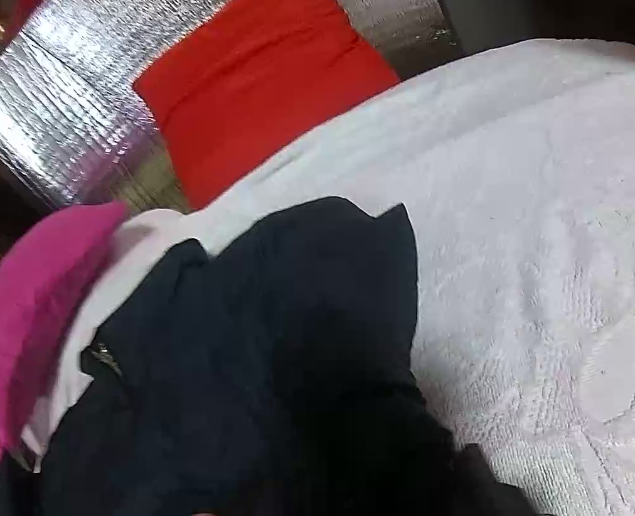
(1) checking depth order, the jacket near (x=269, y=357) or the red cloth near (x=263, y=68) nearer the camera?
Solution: jacket
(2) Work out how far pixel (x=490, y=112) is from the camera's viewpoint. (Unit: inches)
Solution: 12.7
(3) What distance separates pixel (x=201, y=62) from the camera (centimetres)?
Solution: 63.0
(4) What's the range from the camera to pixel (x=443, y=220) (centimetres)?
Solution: 24.8
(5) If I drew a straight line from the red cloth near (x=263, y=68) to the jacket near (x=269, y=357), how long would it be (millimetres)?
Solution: 546
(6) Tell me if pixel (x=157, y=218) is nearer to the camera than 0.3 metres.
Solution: no
